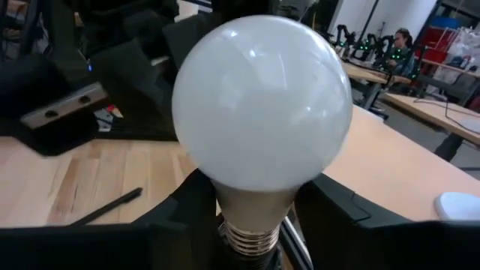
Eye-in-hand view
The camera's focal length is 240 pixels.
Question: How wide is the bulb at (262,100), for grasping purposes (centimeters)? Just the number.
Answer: 5

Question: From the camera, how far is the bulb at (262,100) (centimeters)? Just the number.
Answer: 7

